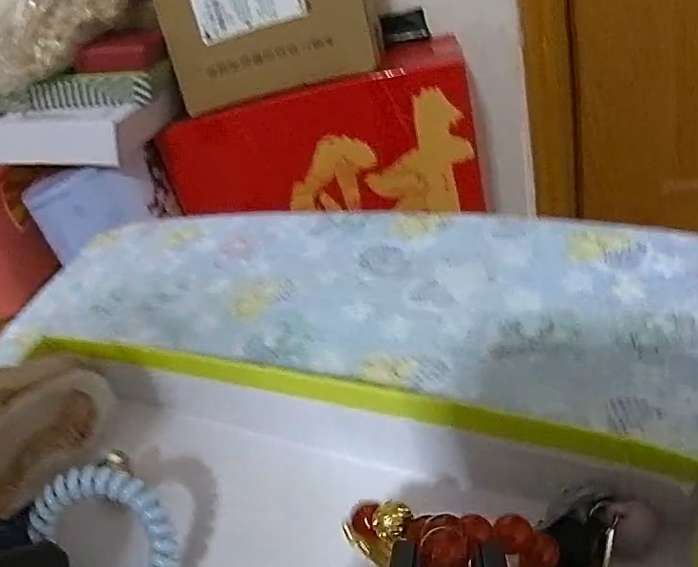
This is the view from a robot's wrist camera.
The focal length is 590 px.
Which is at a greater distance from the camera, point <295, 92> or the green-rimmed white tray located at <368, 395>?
point <295, 92>

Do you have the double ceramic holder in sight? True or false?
false

